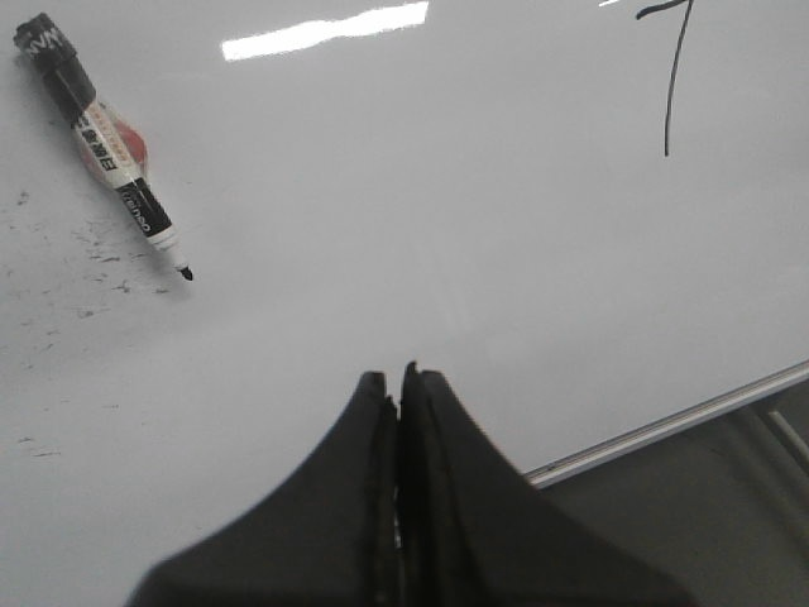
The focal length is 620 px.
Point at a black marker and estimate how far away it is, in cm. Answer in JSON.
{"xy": [114, 151], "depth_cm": 29.8}
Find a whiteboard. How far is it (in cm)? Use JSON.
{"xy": [448, 192], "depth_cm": 38.6}
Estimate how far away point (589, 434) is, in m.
0.477
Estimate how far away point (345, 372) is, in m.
0.398
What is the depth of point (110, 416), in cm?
35.9
